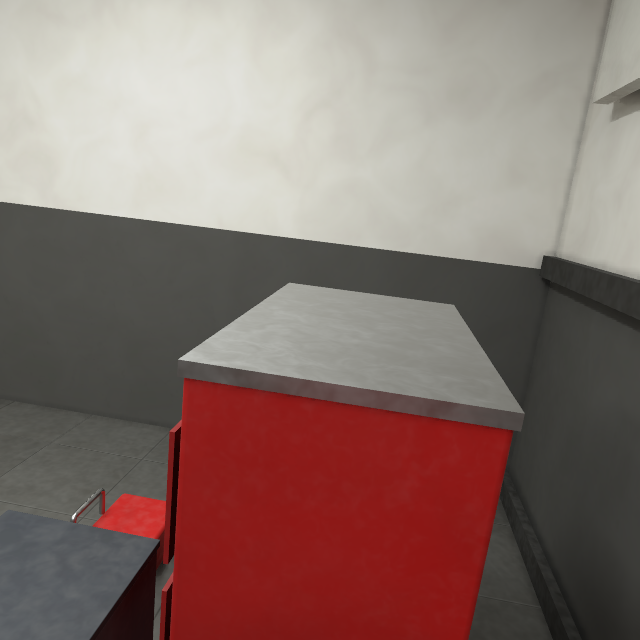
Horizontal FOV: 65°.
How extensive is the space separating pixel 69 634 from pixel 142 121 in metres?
2.831

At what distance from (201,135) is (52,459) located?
6.927 ft

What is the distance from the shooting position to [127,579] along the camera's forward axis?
45.61 inches

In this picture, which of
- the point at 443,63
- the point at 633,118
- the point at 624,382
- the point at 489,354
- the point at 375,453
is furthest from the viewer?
the point at 489,354

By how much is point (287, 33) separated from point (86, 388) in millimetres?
2638

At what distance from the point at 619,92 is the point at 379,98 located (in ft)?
4.003

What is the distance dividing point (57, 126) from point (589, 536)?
3616mm

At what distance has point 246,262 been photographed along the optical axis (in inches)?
124.76

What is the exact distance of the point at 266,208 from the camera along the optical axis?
308.0 centimetres

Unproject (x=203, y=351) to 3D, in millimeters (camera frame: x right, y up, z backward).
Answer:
(-207, -56, -893)

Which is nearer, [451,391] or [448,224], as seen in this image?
[451,391]

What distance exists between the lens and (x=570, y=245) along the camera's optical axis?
2699 millimetres

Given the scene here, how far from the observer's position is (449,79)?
2789mm

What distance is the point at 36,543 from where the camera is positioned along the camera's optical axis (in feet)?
4.059

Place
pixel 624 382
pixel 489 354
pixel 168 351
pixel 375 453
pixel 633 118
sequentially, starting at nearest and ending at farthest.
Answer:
pixel 375 453 → pixel 624 382 → pixel 633 118 → pixel 489 354 → pixel 168 351

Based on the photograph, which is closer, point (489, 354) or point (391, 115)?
point (391, 115)

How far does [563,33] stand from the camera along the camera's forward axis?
2667 millimetres

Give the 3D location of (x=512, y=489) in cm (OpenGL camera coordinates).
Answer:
(113.5, -99.9, -296.9)

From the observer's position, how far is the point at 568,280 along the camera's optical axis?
96.97 inches

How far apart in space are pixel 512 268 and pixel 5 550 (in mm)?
2706

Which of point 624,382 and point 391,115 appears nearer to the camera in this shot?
point 624,382

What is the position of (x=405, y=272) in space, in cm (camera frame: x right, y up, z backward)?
(51.7, 28.7, -304.4)

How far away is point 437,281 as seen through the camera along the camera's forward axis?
3028 millimetres
